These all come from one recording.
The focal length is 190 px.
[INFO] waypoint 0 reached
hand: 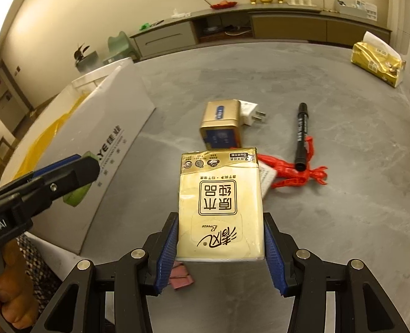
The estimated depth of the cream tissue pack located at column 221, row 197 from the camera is 0.12m.
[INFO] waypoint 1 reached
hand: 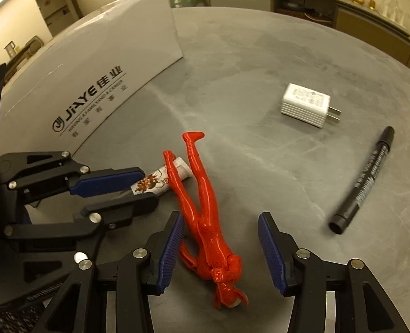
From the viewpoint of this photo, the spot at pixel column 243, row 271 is 0.11m away.
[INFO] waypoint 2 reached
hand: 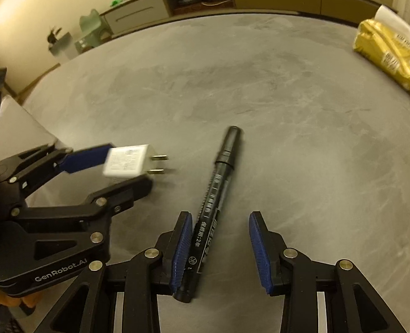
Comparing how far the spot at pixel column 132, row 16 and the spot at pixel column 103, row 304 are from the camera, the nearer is the spot at pixel column 103, row 304.
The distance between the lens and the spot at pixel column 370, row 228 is 0.10m.
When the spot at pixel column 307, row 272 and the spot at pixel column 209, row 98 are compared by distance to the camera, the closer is the spot at pixel column 307, row 272.
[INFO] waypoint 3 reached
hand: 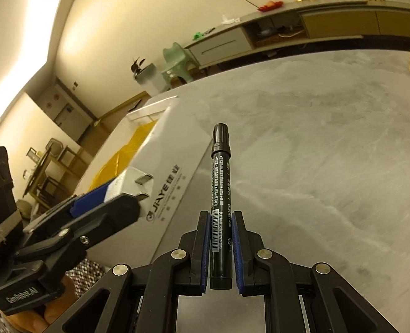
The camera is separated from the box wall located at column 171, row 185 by 0.32m.
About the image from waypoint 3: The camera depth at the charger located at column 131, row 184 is 0.12m.
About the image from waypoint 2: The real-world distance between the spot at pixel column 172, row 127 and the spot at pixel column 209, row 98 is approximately 0.05m.
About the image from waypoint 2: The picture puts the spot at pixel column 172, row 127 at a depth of 0.18m.
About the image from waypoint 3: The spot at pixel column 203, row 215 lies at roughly 0.11m from the camera.
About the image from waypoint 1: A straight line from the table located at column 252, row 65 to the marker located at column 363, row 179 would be 0.19m long.
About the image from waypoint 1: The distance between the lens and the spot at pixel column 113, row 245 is 0.13m.
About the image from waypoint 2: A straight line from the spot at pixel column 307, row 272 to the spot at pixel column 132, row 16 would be 1.78m long.
